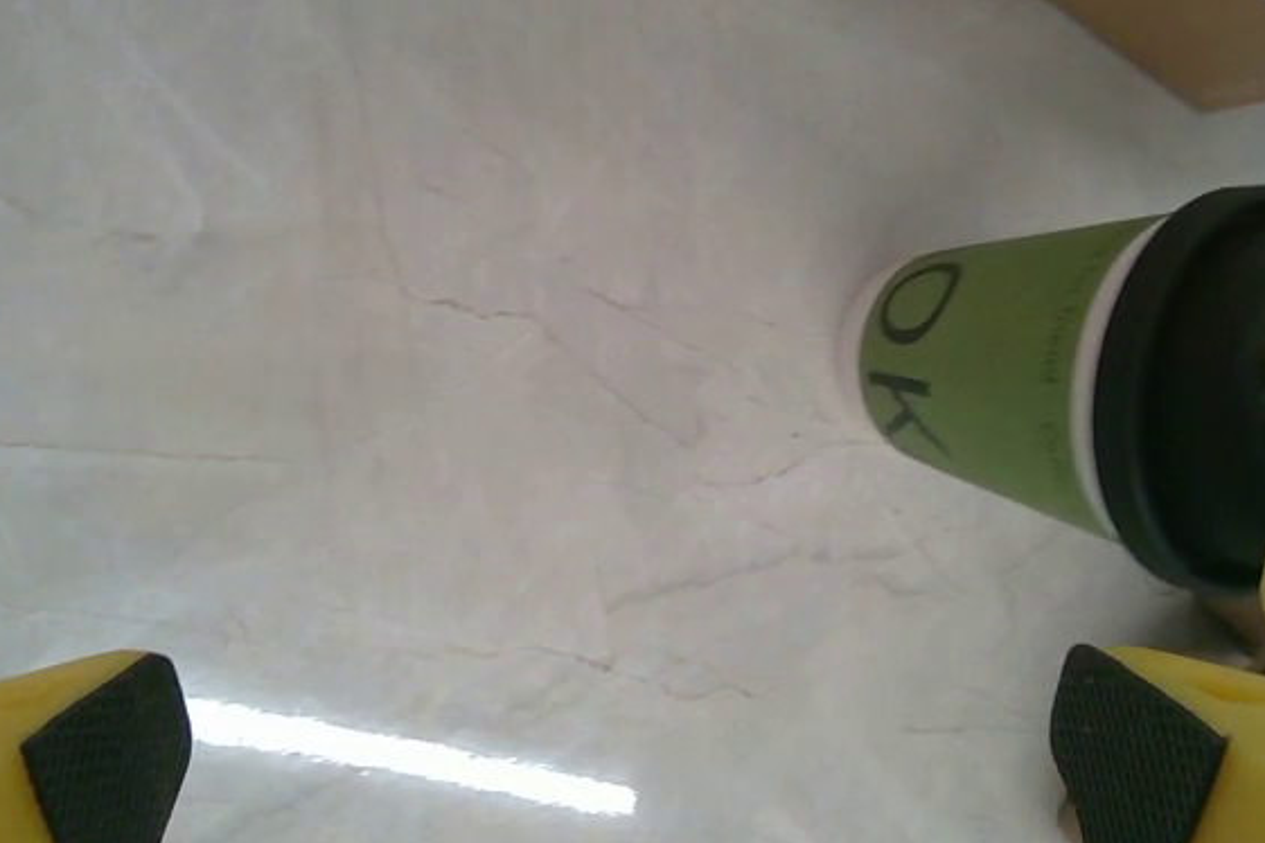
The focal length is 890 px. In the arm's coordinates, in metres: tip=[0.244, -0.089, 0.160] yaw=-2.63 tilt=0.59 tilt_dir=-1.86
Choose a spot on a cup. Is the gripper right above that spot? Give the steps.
Cup: at (1133, 375)
Spot straight below the gripper: (367, 475)
Error right in the image: about 0.127 m
Error up in the image: about 0.028 m
Image right, in the arm's axes = (cos(yaw), sin(yaw)) = (cos(-2.63), sin(-2.63)) = (-0.872, -0.490)
Image up, in the arm's axes = (-sin(yaw), cos(yaw)) = (0.490, -0.872)
Move = error right * image right + error up * image up = 0.127 * (-0.872, -0.490) + 0.028 * (0.490, -0.872) = (-0.097, -0.087) m
Target = tip + move = (0.244, -0.089) + (-0.097, -0.087) = (0.147, -0.176) m
Distance to move = sqrt((-0.097)^2 + (-0.087)^2) = 0.130 m
Lined up (within 0.02 m)? 0.130 >= 0.02, so no
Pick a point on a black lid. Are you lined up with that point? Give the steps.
Black lid: at (1223, 352)
Spot straight below the gripper: (367, 475)
Error right in the image: about 0.136 m
Error up in the image: about 0.032 m
Image right, in the arm's axes = (cos(yaw), sin(yaw)) = (cos(-2.63), sin(-2.63)) = (-0.872, -0.490)
Image up, in the arm's axes = (-sin(yaw), cos(yaw)) = (0.490, -0.872)
Move = error right * image right + error up * image up = 0.136 * (-0.872, -0.490) + 0.032 * (0.490, -0.872) = (-0.103, -0.095) m
Target = tip + move = (0.244, -0.089) + (-0.103, -0.095) = (0.141, -0.184) m
Distance to move = sqrt((-0.103)^2 + (-0.095)^2) = 0.140 m
Lined up (within 0.02 m)? 0.140 >= 0.02, so no
